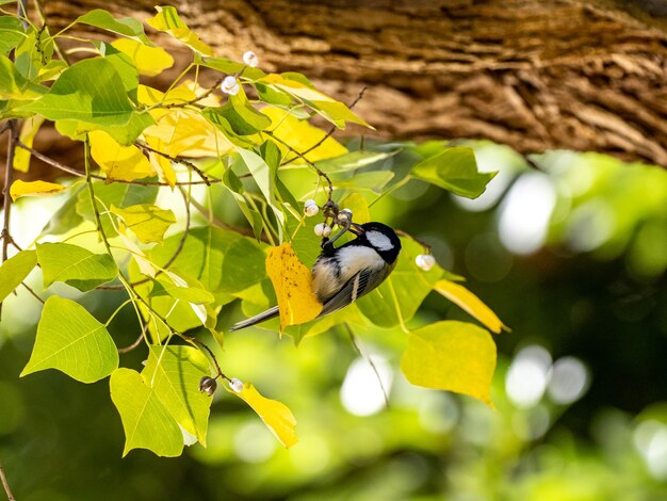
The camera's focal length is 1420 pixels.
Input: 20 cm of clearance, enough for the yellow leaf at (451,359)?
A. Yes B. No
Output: A. Yes
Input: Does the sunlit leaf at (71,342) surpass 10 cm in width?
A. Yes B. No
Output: B. No
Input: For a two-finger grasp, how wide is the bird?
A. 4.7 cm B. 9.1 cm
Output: A. 4.7 cm
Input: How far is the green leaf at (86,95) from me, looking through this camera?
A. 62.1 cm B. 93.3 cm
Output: B. 93.3 cm
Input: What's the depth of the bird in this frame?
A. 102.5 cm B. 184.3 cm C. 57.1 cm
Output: A. 102.5 cm
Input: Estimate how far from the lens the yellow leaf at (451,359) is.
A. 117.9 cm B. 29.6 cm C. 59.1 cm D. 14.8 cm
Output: A. 117.9 cm
